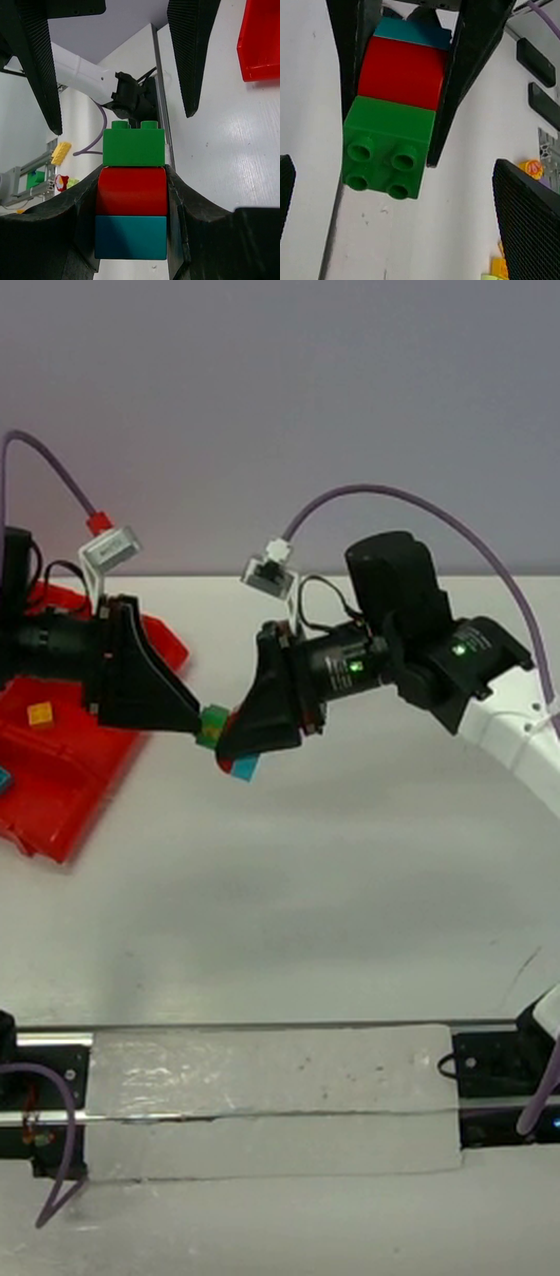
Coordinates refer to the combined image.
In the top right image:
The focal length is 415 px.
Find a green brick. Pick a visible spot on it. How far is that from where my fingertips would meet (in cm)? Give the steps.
Where the fingertips would meet: pixel (390, 164), depth ~ 14.9 cm
Green brick: pixel (383, 148), depth ~ 14.8 cm
Ahead = object depth - fingertip depth = 14.8 - 14.9 = -0.1 cm
Right of the fingertips ~ -0.2 cm
Down from the fingertips ~ -0.6 cm
Distance = sqrt(ahead**2 + right**2 + down**2) = sqrt((-0.1)**2 + (-0.2)**2 + (-0.6)**2) = 0.6 cm
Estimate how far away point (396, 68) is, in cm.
15.8
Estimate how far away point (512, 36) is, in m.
1.05
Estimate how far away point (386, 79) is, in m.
0.16
